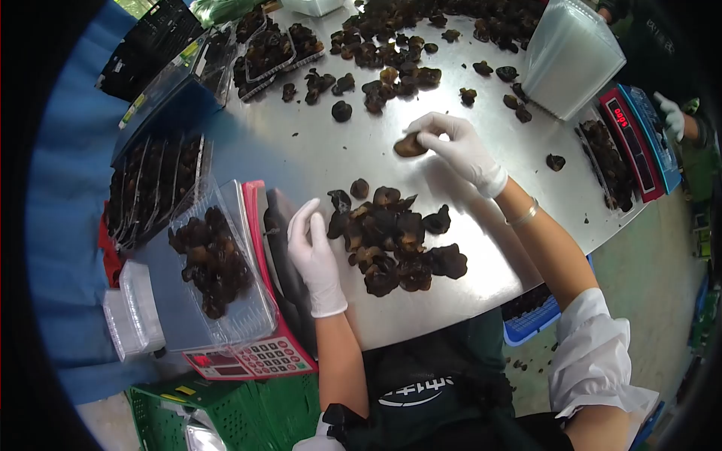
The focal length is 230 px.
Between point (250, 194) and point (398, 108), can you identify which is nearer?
point (250, 194)

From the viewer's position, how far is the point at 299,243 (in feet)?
0.972

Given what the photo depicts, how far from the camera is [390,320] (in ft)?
1.098

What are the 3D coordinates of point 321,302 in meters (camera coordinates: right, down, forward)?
(-0.075, 0.098, 0.291)

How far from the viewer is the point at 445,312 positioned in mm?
324

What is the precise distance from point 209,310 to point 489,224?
1.412ft

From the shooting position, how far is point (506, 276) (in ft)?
1.054

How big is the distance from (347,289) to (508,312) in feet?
3.236

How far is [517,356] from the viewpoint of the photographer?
3.353 ft

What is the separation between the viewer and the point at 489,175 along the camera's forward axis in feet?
0.838

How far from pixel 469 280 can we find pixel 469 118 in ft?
0.934

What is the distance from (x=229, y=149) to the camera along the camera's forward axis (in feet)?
1.393

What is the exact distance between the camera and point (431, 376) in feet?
1.056

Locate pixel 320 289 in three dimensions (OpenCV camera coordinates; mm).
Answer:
(-75, 79, 290)

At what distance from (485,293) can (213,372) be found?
20.91 inches

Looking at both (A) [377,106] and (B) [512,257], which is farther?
(A) [377,106]

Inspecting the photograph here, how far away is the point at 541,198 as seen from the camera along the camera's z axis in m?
0.327

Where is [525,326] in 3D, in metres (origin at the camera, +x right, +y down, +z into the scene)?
(0.670, 0.444, 0.825)

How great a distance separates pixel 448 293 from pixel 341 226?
0.191m

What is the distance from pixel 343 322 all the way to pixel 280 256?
6.33 inches
